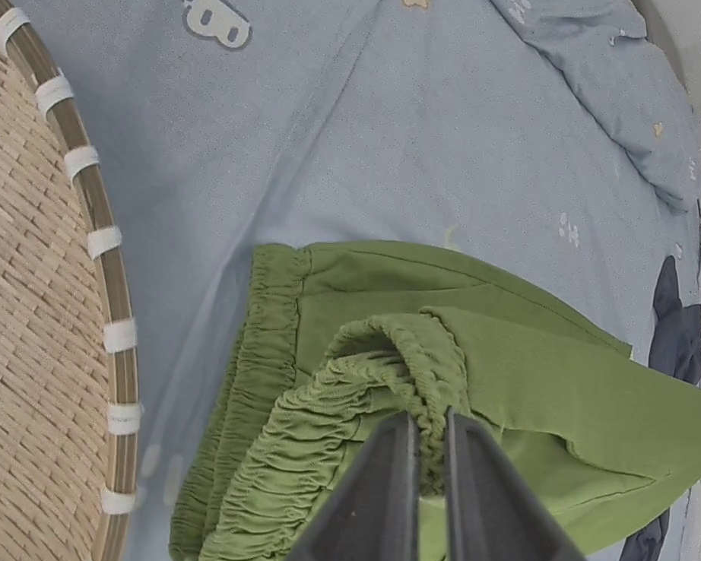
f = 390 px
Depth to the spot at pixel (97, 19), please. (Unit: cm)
17.2 centimetres.
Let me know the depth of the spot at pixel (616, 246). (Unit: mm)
487 millimetres.
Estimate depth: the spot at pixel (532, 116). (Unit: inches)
15.2 inches.
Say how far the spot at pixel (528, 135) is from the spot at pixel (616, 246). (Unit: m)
0.249 metres.
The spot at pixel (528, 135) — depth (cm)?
37.8 centimetres.
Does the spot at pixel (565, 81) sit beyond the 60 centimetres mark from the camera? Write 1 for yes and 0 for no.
0
